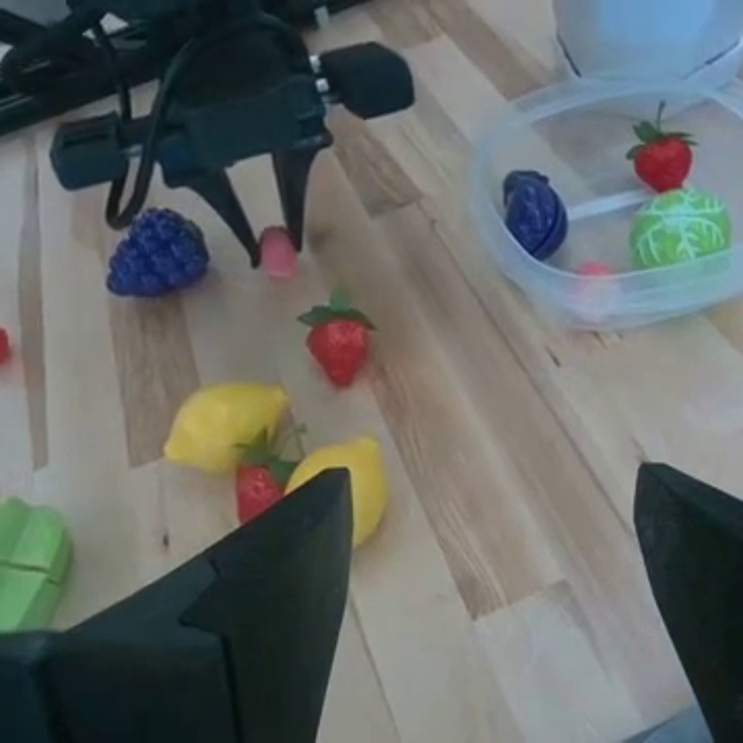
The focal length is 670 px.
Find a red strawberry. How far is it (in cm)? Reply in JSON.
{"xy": [339, 322], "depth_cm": 35.2}
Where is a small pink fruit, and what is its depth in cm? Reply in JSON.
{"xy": [275, 238], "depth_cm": 40.6}
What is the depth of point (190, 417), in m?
0.320
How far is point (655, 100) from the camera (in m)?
0.410
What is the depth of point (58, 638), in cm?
3.7
